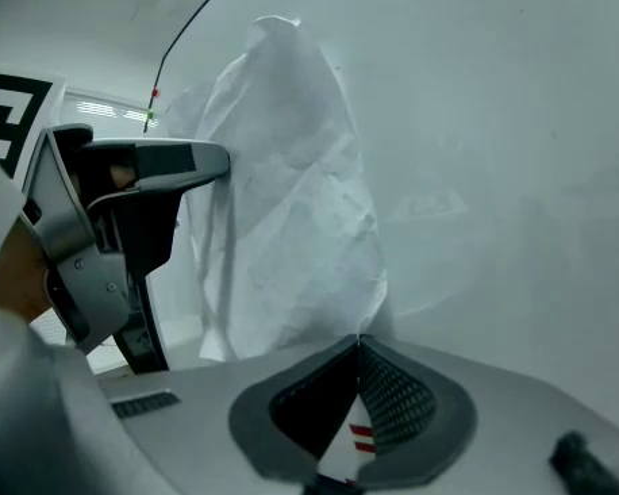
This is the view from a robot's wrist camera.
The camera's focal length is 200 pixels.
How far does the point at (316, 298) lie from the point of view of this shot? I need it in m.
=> 0.126 m
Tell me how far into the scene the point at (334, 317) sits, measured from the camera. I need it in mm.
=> 129 mm
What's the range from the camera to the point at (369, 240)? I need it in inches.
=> 4.1 in
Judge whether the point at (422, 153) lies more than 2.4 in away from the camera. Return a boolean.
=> True
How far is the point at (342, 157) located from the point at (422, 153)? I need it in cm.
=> 4.5 cm
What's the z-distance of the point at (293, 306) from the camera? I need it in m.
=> 0.137 m
